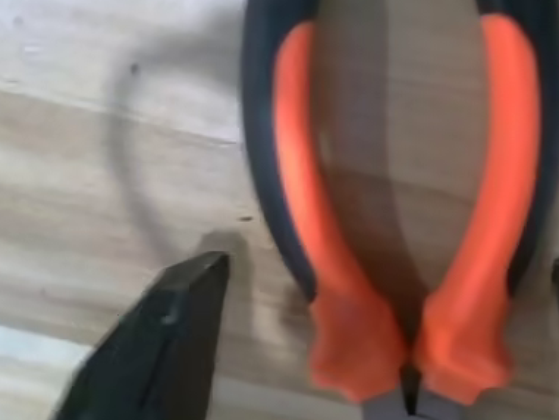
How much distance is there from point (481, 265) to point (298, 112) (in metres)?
0.045

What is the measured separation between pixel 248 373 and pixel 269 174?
56 millimetres

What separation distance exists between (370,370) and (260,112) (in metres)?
0.056

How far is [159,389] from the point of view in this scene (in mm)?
84

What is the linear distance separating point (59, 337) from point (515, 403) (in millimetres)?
113

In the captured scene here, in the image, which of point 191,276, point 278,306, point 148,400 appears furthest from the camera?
point 278,306

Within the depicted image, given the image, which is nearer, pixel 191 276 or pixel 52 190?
pixel 191 276

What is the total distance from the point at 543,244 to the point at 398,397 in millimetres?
45

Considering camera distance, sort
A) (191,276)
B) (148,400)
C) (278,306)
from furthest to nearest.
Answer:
1. (278,306)
2. (191,276)
3. (148,400)

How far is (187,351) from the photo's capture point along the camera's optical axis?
97 mm

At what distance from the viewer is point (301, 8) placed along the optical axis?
0.345ft

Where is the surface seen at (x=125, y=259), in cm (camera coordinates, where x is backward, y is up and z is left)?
(-13.9, -1.2, 3.5)

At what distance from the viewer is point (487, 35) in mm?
102

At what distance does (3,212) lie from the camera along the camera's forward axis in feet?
0.464

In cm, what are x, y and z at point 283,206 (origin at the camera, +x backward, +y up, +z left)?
(-11.2, 0.1, -0.1)

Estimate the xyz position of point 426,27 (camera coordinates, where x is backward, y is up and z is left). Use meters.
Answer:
(-0.113, 0.036, -0.029)

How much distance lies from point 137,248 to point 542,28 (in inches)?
3.80

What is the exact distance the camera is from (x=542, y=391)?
13.0cm

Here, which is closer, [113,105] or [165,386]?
[165,386]

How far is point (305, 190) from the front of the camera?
0.363 feet

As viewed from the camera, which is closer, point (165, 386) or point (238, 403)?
point (165, 386)

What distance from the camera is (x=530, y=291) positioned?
0.407 feet

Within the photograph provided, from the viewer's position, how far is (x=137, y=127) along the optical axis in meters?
0.130
